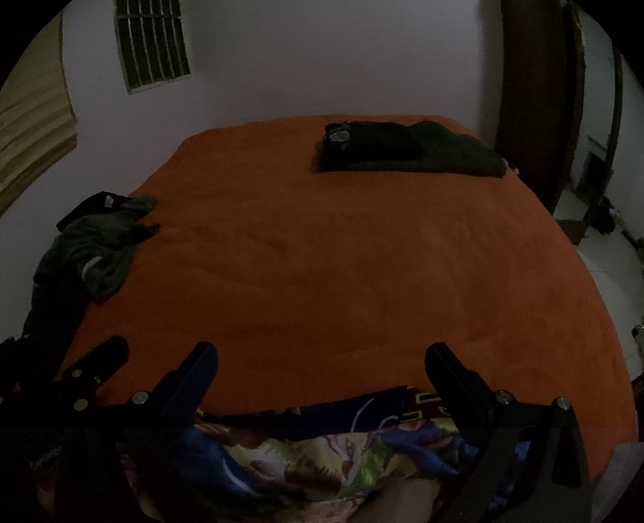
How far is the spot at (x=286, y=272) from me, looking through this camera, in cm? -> About 38.8 cm.
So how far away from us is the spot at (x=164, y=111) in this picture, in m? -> Approximately 0.854 m.
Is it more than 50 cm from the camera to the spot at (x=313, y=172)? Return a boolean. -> True
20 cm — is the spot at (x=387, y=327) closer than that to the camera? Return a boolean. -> False
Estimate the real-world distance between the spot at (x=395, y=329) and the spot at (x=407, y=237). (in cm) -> About 18.3 cm apart.
